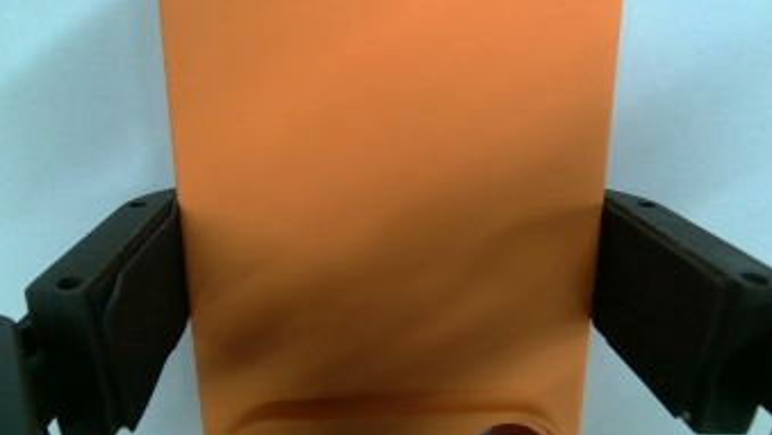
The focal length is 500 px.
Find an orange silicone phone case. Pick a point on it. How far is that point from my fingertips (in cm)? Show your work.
Where the fingertips would meet: pixel (399, 227), depth ≈ 11.2 cm
Orange silicone phone case: pixel (390, 74), depth ≈ 7.5 cm
Ahead = object depth - fingertip depth = 7.5 - 11.2 = -3.7 cm
Right of the fingertips ≈ -0.5 cm
Down from the fingertips ≈ -2.4 cm
Straight-line distance = sqrt(ahead^2 + right^2 + down^2) = sqrt((-3.7)^2 + (-0.5)^2 + (-2.4)^2) = 4.4 cm
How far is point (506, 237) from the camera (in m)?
0.082
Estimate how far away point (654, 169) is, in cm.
9.6
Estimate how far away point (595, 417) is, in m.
0.109
